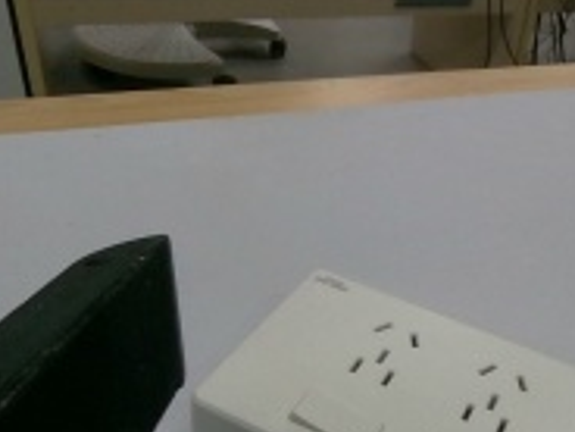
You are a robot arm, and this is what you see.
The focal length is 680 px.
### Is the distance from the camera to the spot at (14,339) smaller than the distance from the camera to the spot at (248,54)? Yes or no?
Yes

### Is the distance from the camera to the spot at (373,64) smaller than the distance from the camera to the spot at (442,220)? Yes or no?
No

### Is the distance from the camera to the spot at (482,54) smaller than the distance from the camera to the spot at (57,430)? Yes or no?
No

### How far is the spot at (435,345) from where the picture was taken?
10.1 inches

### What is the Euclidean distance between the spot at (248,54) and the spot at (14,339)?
85.4 inches

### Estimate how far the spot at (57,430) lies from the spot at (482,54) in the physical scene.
75.1 inches

